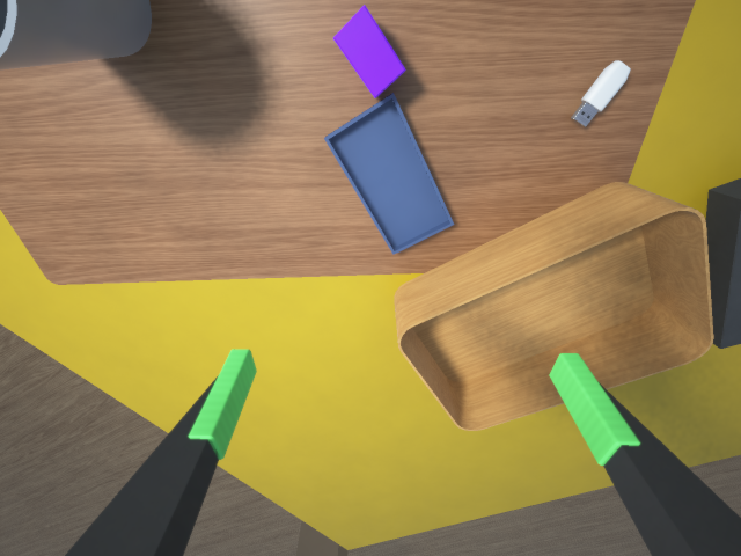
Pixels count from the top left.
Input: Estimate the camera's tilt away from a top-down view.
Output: About 31 degrees
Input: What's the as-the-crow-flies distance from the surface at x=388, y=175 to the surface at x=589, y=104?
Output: About 5.9 inches
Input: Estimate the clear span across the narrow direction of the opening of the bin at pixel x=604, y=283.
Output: About 6.1 inches
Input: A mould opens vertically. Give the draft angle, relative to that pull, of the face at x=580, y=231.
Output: About 0 degrees
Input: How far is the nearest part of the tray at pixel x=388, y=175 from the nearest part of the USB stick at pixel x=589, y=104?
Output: About 4.1 inches
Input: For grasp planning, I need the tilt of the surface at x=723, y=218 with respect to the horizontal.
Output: About 90 degrees
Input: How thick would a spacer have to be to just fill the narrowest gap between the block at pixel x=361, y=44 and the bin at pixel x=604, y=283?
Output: About 5.9 inches
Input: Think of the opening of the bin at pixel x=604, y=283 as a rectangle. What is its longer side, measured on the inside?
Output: About 8.8 inches
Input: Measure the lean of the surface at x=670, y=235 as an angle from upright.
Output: About 0 degrees
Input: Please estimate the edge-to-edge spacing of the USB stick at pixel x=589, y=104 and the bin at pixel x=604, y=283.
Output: About 2.2 inches
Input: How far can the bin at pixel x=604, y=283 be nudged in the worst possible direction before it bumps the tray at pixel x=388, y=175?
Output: About 1.4 inches
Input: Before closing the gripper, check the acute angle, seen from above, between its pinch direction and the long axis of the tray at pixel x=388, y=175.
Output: About 60 degrees
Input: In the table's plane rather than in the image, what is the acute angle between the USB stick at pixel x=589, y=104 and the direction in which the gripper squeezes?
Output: About 63 degrees
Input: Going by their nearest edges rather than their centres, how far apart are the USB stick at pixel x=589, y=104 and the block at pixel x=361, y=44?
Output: About 5.0 inches
